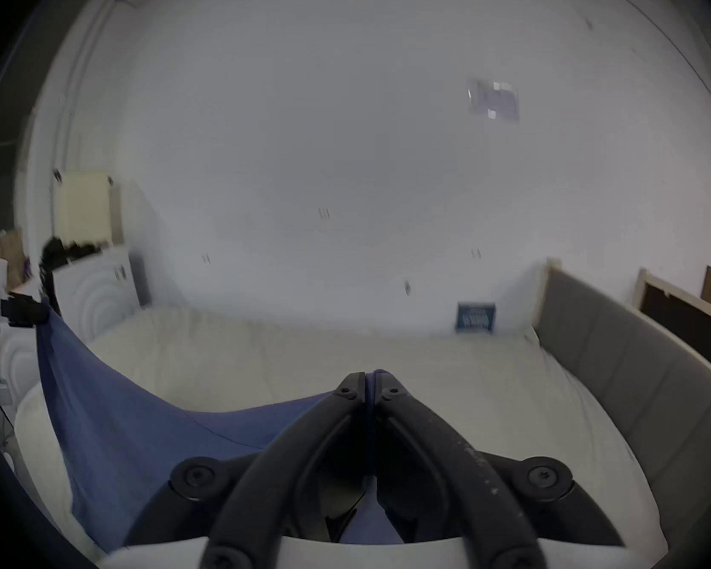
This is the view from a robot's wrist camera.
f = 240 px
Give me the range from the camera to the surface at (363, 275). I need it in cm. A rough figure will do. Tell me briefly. Around 99 cm.
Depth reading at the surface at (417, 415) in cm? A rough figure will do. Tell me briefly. 7 cm from the camera.
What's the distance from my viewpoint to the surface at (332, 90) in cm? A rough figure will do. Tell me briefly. I'd say 76 cm.
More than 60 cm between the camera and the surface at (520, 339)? Yep
